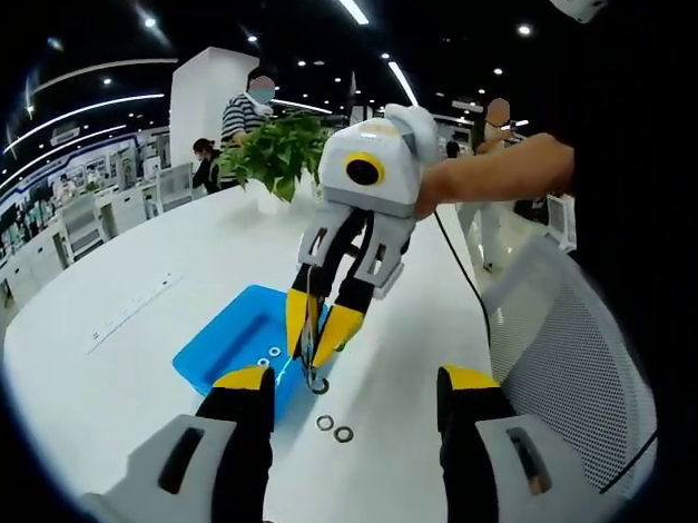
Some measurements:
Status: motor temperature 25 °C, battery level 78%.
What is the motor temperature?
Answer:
The motor temperature is 25 °C.
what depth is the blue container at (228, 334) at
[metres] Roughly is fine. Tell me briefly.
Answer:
Close to 0.27 metres.
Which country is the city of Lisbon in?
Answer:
Portugal
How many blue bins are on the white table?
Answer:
There is one blue bin on the table.
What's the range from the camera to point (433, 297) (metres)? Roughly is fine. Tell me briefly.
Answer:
Around 0.39 metres.
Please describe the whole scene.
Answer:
A hand holds a white gripper with yellow-tipped fingers over a white table, where there are a blue bin, some small metal rings and a leafy green plant. The tips of another gripper show at the bottom of the view. Behind the table is a large indoor workspace with people, desks and chairs under bright ceiling lights.
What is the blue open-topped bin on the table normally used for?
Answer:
Holding or storing small items
